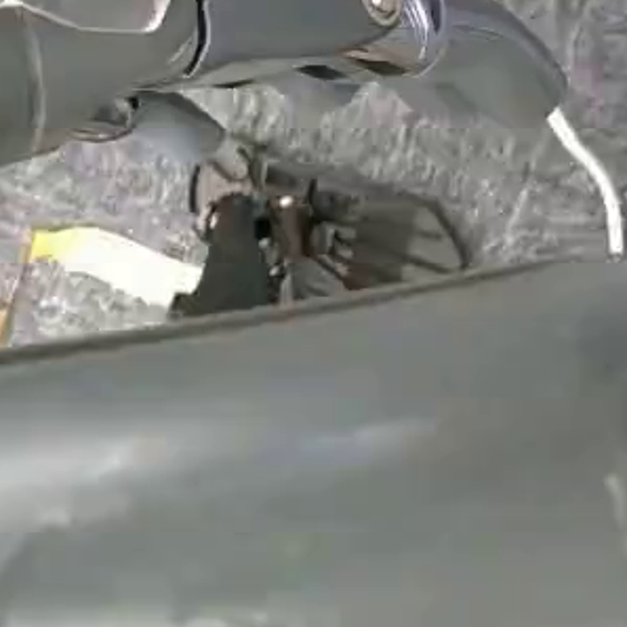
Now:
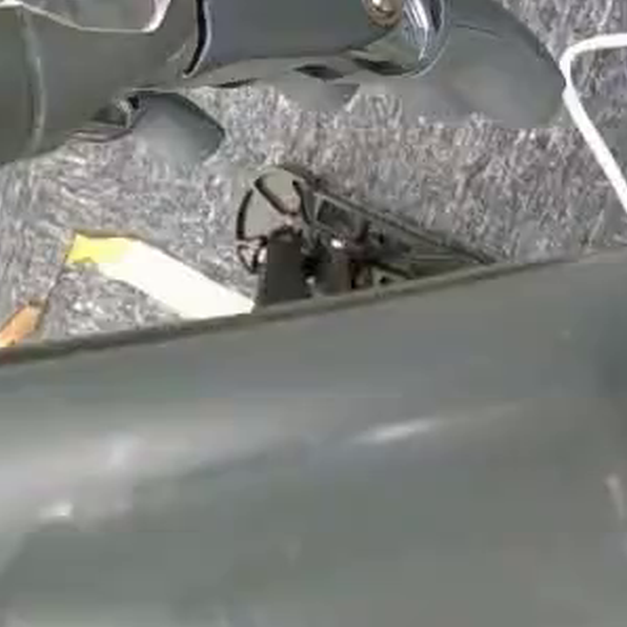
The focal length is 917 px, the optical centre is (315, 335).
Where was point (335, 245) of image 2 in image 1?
[282, 204]
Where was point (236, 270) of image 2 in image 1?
[194, 245]
